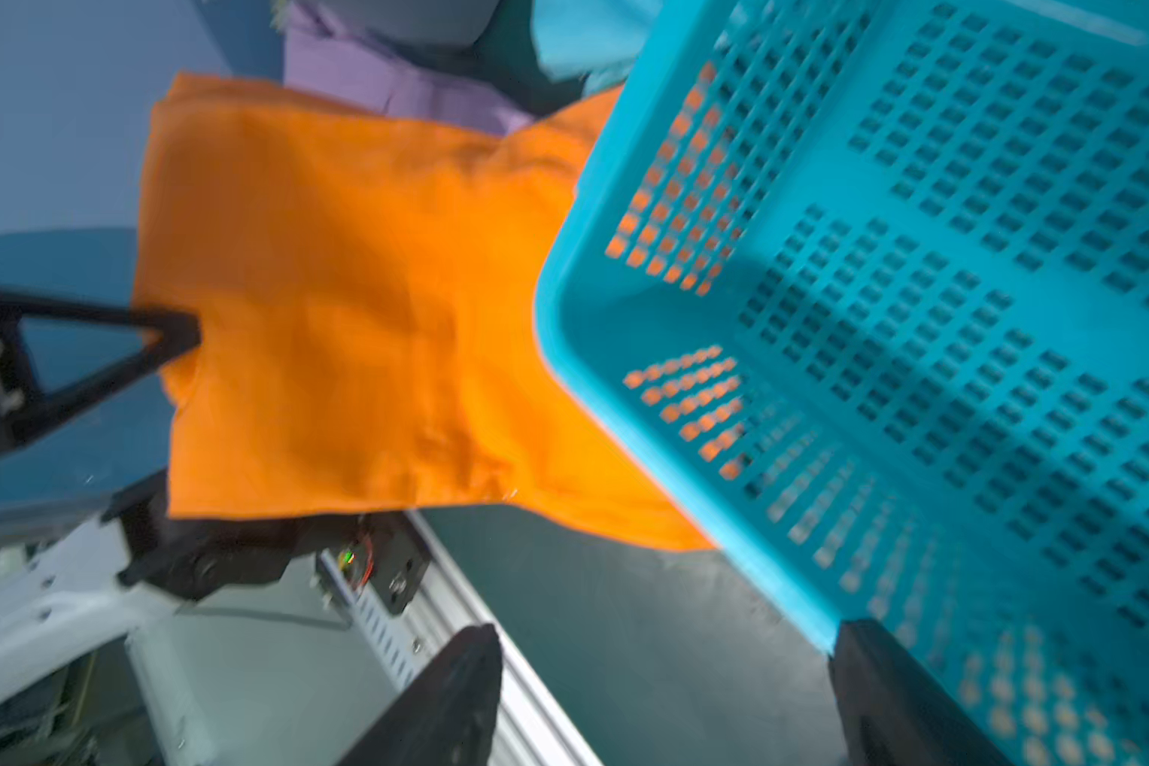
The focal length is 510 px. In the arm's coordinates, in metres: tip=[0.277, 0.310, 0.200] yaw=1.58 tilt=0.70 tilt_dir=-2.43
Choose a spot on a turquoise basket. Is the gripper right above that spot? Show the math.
Turquoise basket: pixel (957, 288)
Going straight down, the gripper lands at: (781, 572)
Offset right in the image: about 0.053 m
Offset up in the image: about 0.098 m
Image right, in the arm's axes = (cos(yaw), sin(yaw)) = (cos(1.58), sin(1.58)) = (-0.009, 1.000)
Image up, in the arm's axes = (-sin(yaw), cos(yaw)) = (-1.000, -0.009)
Move = offset right * image right + offset up * image up = 0.053 * (-0.009, 1.000) + 0.098 * (-1.000, -0.009) = (-0.098, 0.052) m
New position = tip + move = (0.277, 0.310) + (-0.098, 0.052) = (0.179, 0.362) m
Length of the move = sqrt((-0.098)^2 + 0.052^2) = 0.111 m
Lined up (within 0.02 m)? 0.111 >= 0.02, so no
